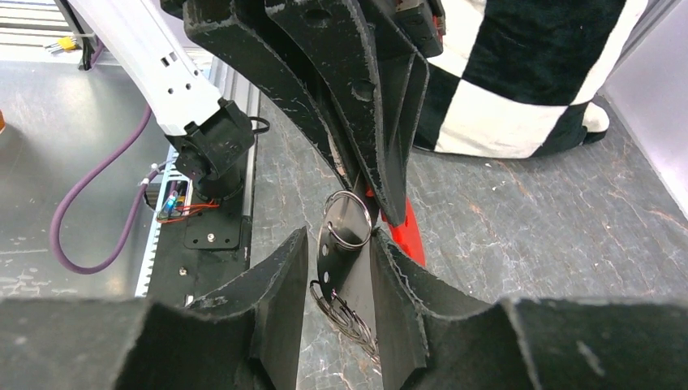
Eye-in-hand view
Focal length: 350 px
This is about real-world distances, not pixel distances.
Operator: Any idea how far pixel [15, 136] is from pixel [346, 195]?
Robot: About 61.6 cm.
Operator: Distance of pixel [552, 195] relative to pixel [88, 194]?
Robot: About 69.8 cm.
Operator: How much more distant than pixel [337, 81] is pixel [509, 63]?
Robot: About 33.2 cm.
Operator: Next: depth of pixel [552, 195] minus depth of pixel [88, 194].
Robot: About 9.2 cm.
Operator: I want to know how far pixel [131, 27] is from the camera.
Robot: About 30.6 cm.
